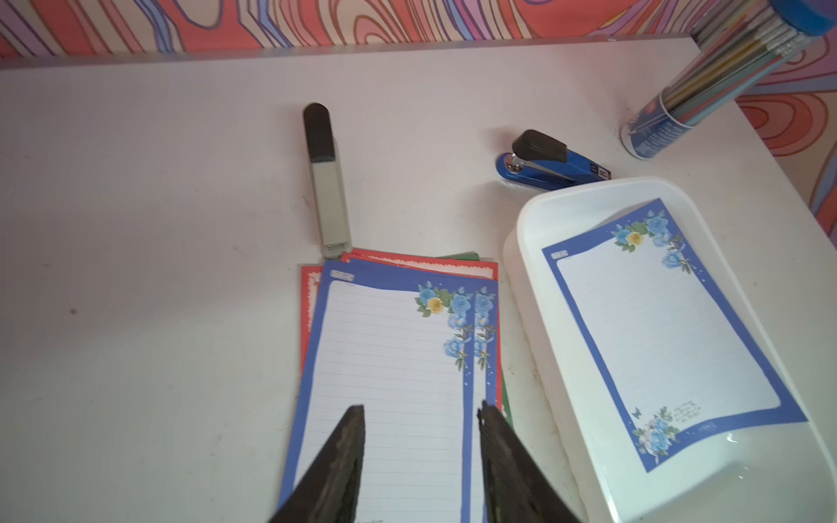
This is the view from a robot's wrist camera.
Prompt: left or right of the jaws: the close stationery paper located at (693, 382)
a. left b. right
Response: b

Prompt: Figure out if the end effector must move up or down in its own image frame to point at the blue stapler located at (539, 164).
a. down b. up
Response: b

Prompt: The close stationery paper located at (693, 382) — depth?
a. 70 cm b. 9 cm c. 35 cm d. 18 cm
Response: c

